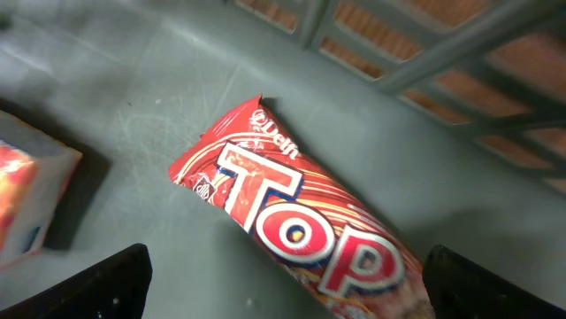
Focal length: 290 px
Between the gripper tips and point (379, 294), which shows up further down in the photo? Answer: Point (379, 294) is further down in the photo.
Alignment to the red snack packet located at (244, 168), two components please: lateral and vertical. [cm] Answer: The offset is 1.5 cm to the left and 1.9 cm up.
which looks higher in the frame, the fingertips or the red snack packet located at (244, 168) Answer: In the frame, the red snack packet located at (244, 168) appears higher than the fingertips.
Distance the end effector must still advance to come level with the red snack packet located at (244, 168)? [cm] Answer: Roughly 3.0 cm ahead of the tips.
